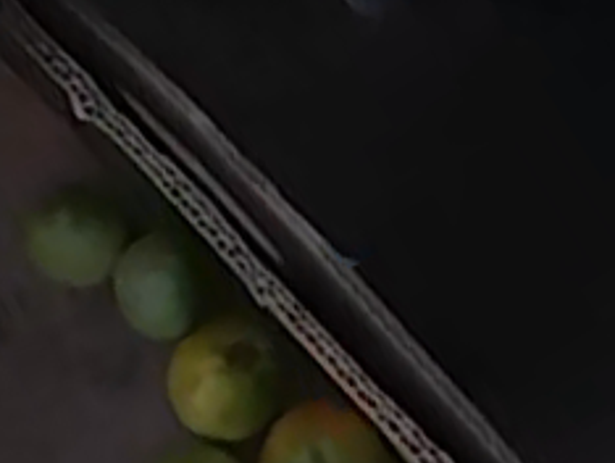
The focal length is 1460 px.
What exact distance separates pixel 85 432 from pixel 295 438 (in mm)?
97

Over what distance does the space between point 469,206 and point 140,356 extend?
176 millimetres

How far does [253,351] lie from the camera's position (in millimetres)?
538

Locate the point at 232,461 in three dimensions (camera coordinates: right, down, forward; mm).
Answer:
(-27, 82, 535)

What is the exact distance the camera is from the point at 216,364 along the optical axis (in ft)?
1.748

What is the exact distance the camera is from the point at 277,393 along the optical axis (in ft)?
1.771

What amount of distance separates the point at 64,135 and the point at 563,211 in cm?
21.2

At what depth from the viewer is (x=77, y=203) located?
1.830 ft

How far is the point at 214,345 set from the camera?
0.535 m

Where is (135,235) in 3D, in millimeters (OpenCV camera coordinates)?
(-65, 1, 552)

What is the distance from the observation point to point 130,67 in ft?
1.310

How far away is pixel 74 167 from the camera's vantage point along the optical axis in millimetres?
562

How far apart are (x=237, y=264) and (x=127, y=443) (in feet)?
0.676

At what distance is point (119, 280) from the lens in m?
0.554

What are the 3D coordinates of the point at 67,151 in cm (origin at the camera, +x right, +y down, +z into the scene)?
(-9.2, -3.1, 56.1)

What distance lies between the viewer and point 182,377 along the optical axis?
535 millimetres
